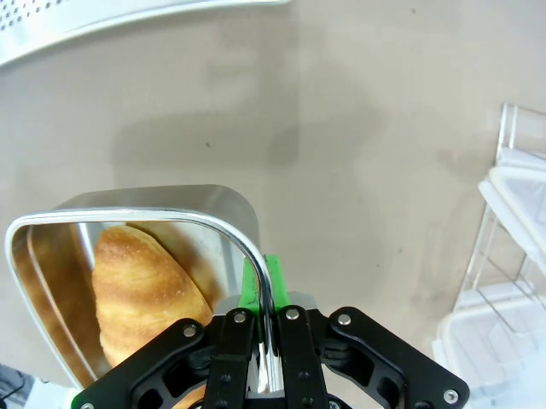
- The surface at (418, 367) — depth? Tell me briefly.
- That's 7.7 centimetres.
- From this vantage point, how far off is the surface at (287, 266)? Tell me briefly.
- Roughly 28.0 centimetres.
- Need the farther of the surface at (199, 83) and the surface at (329, 247) from the camera. Tell me briefly.
- I'd go with the surface at (329, 247).
- Say how far the surface at (418, 367) is from the surface at (493, 61). Tell me briefly.
- About 26.4 centimetres, straight-line.
- What's the depth of the surface at (180, 113) in this frame? Tell me briefly.
- 22.5 centimetres from the camera.
